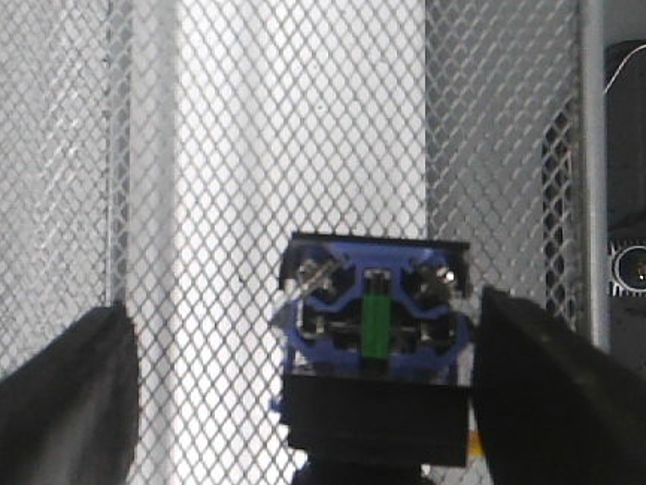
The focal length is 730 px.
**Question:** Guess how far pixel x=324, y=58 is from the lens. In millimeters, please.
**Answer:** 249 millimeters

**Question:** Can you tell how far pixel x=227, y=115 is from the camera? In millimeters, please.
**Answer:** 252 millimeters

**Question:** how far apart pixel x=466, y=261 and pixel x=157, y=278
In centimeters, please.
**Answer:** 16 centimeters

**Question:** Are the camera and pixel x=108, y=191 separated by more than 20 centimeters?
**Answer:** yes

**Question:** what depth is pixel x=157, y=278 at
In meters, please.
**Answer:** 0.25 meters

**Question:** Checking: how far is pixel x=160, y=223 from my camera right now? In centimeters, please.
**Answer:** 25 centimeters

